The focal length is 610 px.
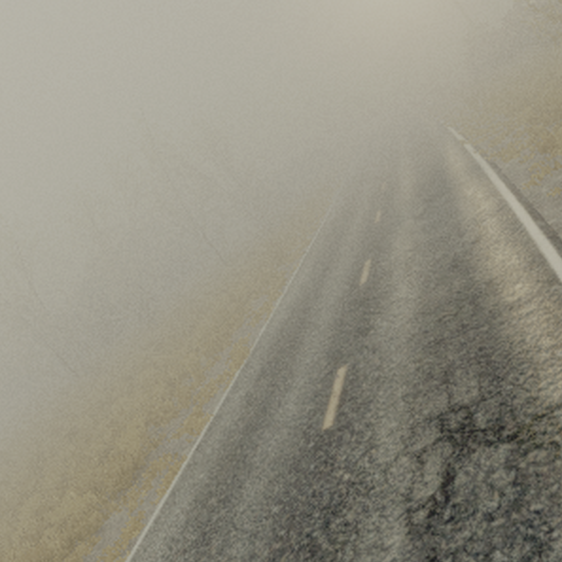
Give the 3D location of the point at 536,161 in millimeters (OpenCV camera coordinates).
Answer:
(6156, -3028, 15104)

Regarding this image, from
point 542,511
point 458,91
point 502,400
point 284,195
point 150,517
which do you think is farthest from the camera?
point 284,195

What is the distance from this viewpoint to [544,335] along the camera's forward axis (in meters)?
7.60

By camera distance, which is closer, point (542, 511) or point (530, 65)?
point (542, 511)

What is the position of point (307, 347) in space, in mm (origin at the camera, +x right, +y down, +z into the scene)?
(467, 1192, 12842)

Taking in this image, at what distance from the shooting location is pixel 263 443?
995 centimetres

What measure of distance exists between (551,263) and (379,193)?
15.9m

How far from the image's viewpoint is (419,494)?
21.1ft

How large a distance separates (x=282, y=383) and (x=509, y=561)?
697cm

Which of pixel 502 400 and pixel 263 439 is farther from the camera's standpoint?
pixel 263 439

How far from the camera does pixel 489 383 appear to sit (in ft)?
24.3

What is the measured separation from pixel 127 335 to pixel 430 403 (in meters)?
34.7

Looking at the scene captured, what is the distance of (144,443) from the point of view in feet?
48.1

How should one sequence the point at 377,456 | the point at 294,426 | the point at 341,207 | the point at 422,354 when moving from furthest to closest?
the point at 341,207 → the point at 294,426 → the point at 422,354 → the point at 377,456

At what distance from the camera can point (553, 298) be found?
827cm

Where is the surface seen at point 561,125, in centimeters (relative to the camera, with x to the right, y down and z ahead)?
(738, -425, 1636)

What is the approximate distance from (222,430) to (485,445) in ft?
21.0

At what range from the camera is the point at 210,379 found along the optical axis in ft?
53.3

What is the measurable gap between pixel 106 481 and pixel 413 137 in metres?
28.9

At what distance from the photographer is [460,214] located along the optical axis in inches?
565

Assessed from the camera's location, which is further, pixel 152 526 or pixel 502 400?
pixel 152 526

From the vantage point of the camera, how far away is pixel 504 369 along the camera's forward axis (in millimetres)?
7455
